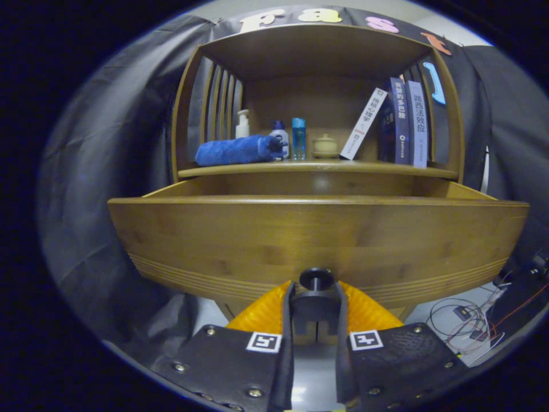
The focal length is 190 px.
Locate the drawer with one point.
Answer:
(317, 240)

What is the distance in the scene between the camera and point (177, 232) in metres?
0.163

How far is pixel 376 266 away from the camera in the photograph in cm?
12.4

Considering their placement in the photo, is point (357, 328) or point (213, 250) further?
point (213, 250)

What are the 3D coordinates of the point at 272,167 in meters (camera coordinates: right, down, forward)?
(-0.005, -0.066, 0.280)

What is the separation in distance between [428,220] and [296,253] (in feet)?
0.349

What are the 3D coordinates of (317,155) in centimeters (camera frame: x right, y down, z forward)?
(11.7, -16.4, 50.3)

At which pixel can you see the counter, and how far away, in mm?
(317, 169), 261 mm

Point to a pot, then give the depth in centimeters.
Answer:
(325, 146), 48.0 centimeters

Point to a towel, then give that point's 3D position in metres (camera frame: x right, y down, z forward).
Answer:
(238, 150), at (-0.073, -0.122, 0.343)

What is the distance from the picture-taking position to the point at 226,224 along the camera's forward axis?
143 mm

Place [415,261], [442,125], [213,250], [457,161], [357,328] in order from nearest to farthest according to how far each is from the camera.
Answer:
[357,328], [415,261], [213,250], [457,161], [442,125]

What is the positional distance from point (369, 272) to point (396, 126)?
0.387 m

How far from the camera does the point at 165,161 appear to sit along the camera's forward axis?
0.666 metres

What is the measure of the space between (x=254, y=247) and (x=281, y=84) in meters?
0.665

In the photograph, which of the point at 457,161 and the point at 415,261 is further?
the point at 457,161

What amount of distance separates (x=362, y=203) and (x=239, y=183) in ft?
1.184

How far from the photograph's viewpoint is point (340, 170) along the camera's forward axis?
0.254 metres

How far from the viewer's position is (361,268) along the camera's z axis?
12.7 cm

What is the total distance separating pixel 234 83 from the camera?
48.0 centimetres

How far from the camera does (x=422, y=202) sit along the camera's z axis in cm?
10.3
